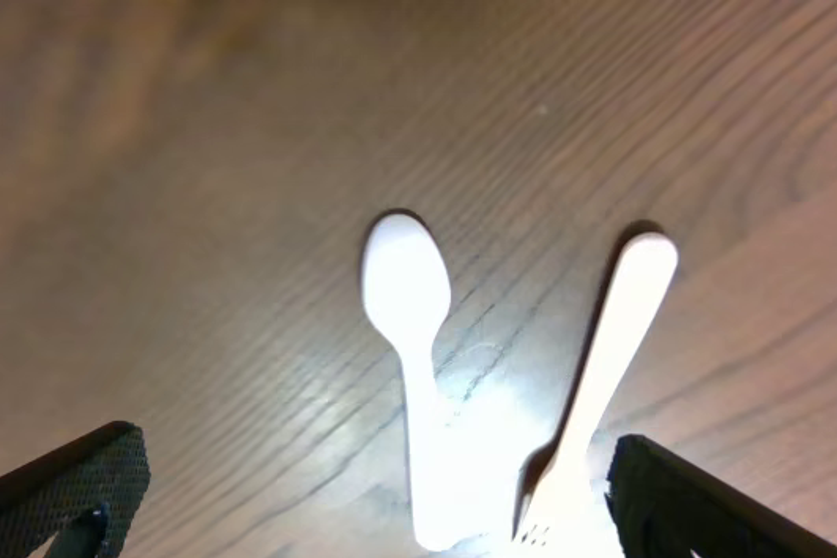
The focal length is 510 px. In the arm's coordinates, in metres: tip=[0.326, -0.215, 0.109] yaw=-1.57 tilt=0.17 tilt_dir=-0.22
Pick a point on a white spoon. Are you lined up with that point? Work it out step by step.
White spoon: at (404, 275)
Spot straight below the gripper: (364, 294)
Gap right in the image ≈ 0.015 m
Gap up in the image ≈ 0.008 m
Image right, in the arm's axes = (cos(yaw), sin(yaw)) = (cos(-1.57), sin(-1.57)) = (0.001, -1.000)
Image up, in the arm's axes = (-sin(yaw), cos(yaw)) = (1.000, 0.001)
Move = gap right * image right + gap up * image up = 0.015 * (0.001, -1.000) + 0.008 * (1.000, 0.001) = (0.008, -0.015) m
Target = tip + move = (0.326, -0.215) + (0.008, -0.015) = (0.334, -0.230) m
Length of the move = sqrt(0.008^2 + (-0.015)^2) = 0.017 m
Lined up (within 0.02 m)? 0.017 < 0.02, so yes
